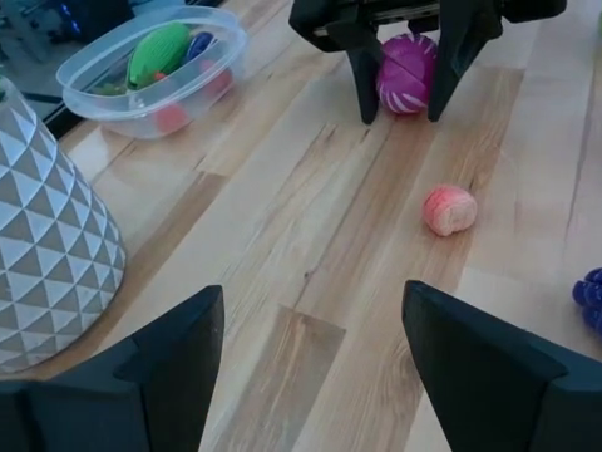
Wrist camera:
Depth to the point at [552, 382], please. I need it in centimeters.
5.9 cm
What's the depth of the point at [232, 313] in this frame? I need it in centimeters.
23.4 cm
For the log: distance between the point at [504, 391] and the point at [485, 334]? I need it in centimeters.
1.1 cm
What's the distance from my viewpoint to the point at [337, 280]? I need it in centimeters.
23.6 cm
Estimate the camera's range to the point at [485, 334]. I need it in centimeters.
7.5 cm
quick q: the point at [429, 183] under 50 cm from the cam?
yes
